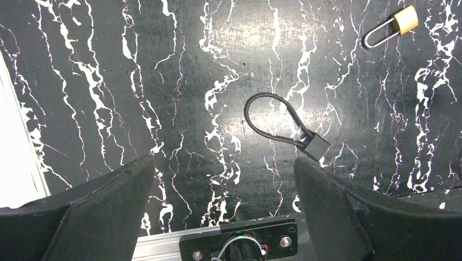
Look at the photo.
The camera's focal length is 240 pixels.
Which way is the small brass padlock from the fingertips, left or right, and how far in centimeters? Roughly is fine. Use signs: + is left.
-24
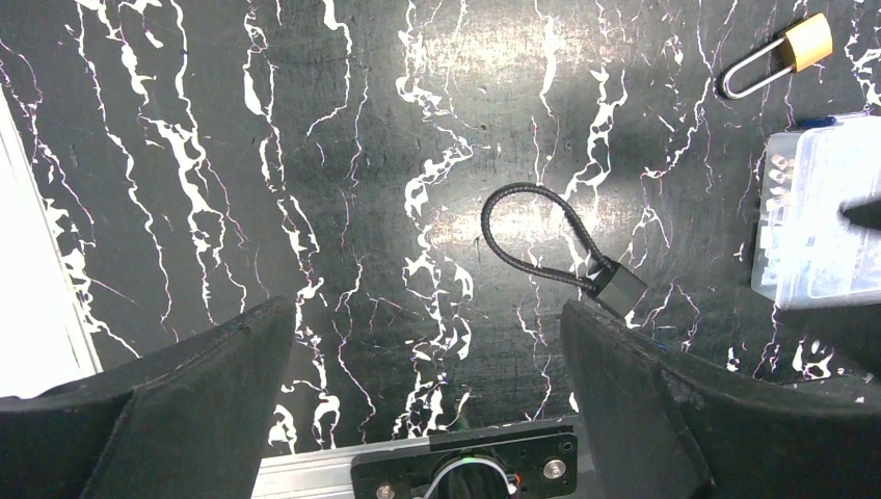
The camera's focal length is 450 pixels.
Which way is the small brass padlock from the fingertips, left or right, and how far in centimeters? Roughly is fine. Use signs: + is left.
-25
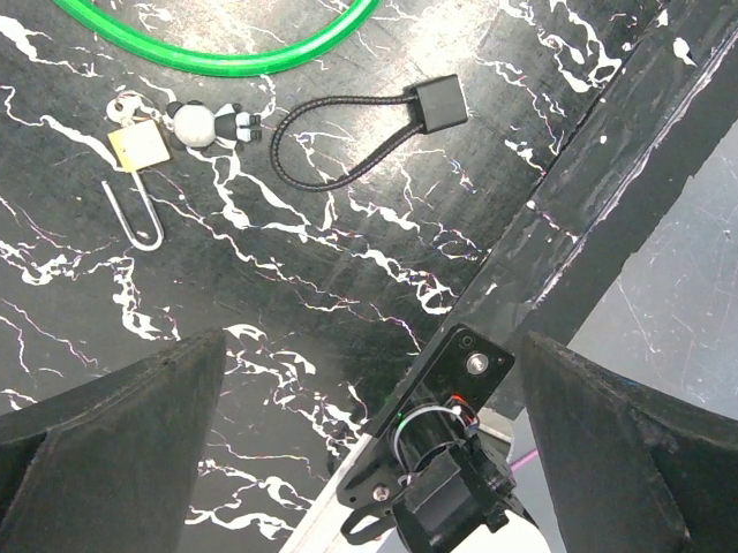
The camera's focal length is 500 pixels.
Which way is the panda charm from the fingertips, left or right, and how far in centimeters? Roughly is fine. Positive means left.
9
